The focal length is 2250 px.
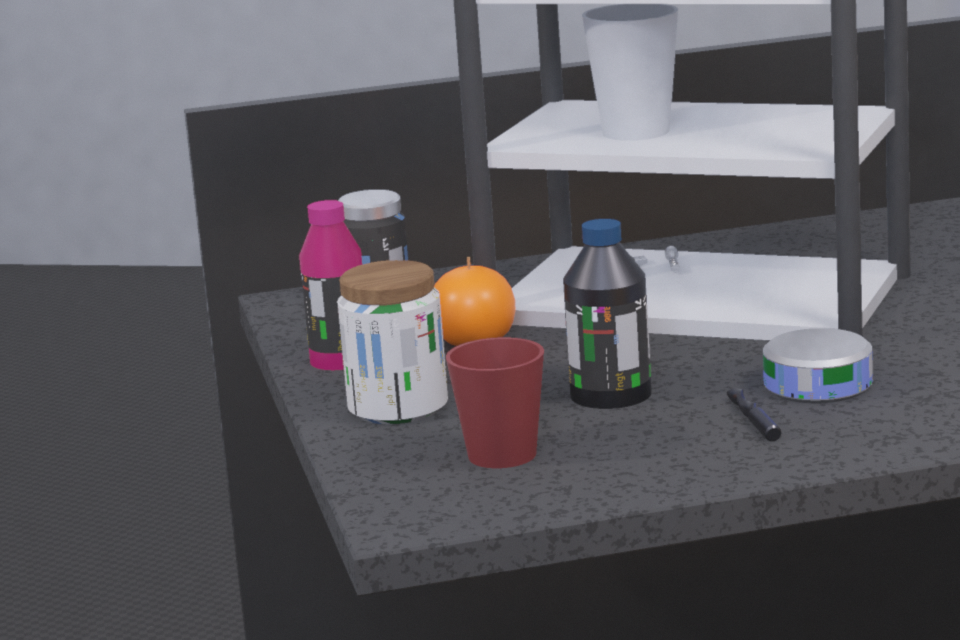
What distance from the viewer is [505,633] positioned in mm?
2554

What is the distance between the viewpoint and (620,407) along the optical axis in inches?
69.24

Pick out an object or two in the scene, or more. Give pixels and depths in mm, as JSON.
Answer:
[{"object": "bolt", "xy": [672, 258], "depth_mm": 2045}]

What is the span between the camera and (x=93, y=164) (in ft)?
18.012

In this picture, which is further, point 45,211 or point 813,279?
point 45,211

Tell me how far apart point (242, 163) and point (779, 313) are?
0.671 metres

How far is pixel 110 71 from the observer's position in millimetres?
5397

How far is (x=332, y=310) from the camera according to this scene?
187.5 centimetres

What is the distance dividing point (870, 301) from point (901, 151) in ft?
0.491

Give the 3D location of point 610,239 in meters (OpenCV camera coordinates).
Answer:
(0.101, -0.062, 1.735)

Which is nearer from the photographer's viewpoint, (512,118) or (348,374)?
(348,374)

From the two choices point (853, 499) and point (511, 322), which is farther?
point (511, 322)

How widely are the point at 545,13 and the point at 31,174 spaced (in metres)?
3.673

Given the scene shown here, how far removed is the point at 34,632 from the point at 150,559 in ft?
0.979

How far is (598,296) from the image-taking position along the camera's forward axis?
1730 millimetres

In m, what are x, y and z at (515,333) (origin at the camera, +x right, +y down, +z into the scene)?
(0.031, 0.012, 1.950)

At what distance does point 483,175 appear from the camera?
6.331 feet

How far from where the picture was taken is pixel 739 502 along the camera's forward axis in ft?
5.180
